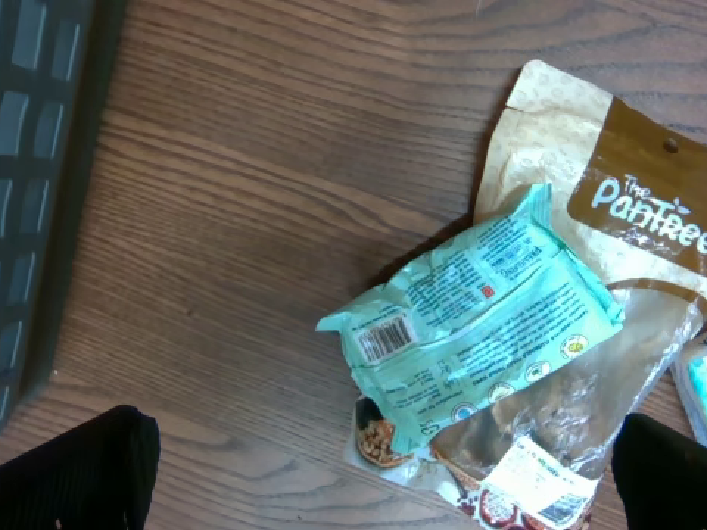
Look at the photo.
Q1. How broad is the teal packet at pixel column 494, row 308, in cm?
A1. 7.4

